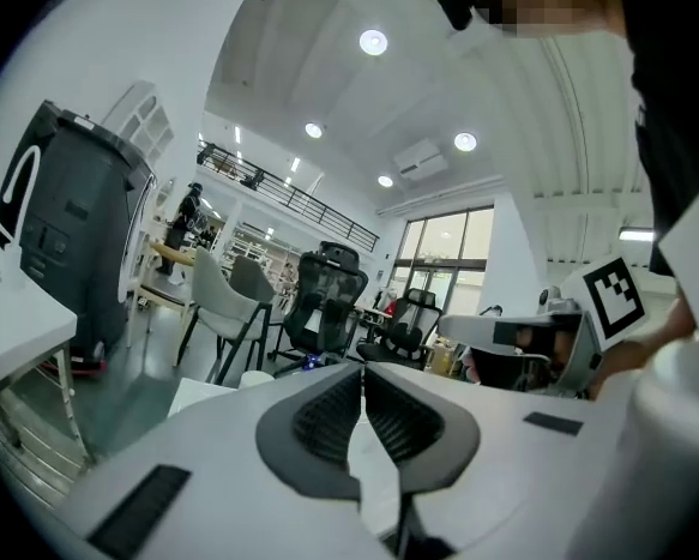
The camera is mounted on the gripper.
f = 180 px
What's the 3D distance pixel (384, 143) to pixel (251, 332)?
602.1cm.

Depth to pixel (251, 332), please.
91.4cm.

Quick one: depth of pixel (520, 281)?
271.5cm.

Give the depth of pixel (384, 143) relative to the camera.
464.4cm.

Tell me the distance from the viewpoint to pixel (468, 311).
385.2cm.

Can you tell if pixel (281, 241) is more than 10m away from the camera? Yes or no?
No.

